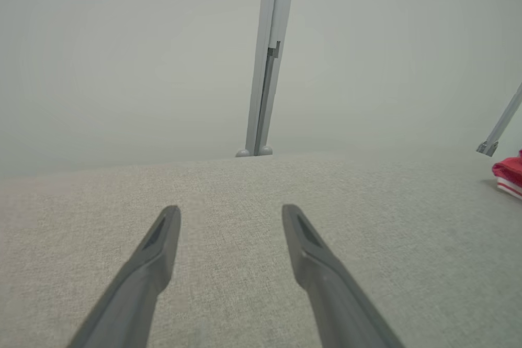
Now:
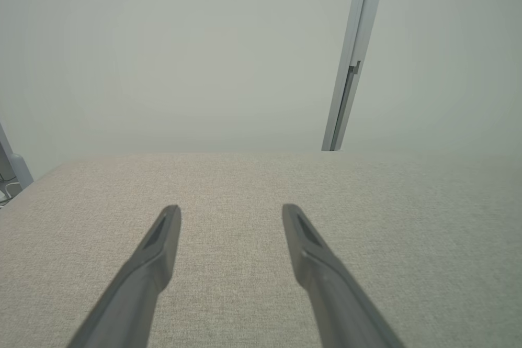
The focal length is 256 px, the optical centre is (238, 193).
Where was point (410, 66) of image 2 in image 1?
[333, 49]
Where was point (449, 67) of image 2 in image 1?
[371, 51]
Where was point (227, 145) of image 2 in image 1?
[127, 150]
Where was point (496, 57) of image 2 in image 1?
[414, 41]
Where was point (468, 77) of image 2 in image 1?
[388, 62]
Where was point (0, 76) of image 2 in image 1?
out of view
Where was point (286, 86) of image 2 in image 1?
[194, 71]
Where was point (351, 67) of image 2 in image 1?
[270, 49]
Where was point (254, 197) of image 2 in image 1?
hidden
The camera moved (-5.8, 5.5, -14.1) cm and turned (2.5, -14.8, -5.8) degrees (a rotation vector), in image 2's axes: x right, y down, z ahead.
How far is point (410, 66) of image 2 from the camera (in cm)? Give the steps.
Same point in image 1: (333, 49)
Lens distortion: too large to triangulate
Estimated depth ~ 70.0 cm
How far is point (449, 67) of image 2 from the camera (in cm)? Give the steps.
Same point in image 1: (371, 51)
Lens distortion: too large to triangulate
Estimated depth ~ 69.9 cm
